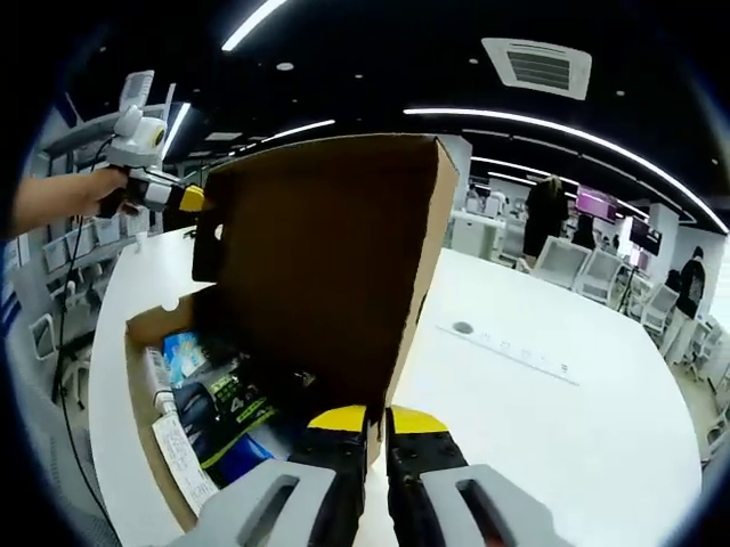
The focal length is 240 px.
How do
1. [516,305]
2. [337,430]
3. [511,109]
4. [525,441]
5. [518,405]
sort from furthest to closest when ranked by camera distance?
[511,109] → [516,305] → [518,405] → [525,441] → [337,430]

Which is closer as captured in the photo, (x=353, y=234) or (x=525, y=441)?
(x=353, y=234)

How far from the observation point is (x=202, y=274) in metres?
0.262

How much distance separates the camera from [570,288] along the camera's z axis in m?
1.575

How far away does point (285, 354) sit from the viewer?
21.2 centimetres

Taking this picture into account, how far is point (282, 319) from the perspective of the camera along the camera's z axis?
210 mm

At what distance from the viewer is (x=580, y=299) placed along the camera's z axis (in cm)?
64.7

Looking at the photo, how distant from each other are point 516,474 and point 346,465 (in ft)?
0.748

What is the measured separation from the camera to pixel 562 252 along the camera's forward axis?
1.416m

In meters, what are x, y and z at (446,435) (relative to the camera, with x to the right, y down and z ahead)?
(0.026, 0.053, 0.075)

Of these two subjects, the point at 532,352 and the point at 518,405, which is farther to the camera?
the point at 532,352

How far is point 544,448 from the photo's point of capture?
0.610 feet

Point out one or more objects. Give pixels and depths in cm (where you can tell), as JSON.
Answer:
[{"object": "box", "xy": [143, 422]}, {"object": "round grommet", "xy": [461, 328], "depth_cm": 42.2}, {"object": "tabletop", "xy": [548, 433], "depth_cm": 20.5}, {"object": "lid", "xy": [321, 263], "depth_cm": 17.9}, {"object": "flat strip", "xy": [512, 351], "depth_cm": 36.4}]

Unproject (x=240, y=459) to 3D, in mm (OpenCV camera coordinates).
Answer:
(-93, 114, 117)

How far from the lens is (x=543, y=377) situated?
300 millimetres

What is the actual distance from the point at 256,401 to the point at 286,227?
149 millimetres

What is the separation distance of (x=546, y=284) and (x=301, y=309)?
88.7cm

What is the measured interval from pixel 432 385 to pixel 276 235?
0.254m
